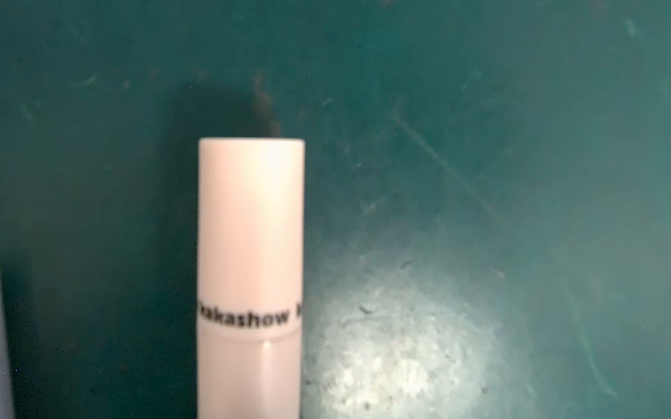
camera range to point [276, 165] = 7.3cm.
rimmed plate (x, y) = Not in the image.
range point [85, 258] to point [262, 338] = 3.7cm.
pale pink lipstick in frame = Yes.
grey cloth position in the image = Can't see any grey cloth.
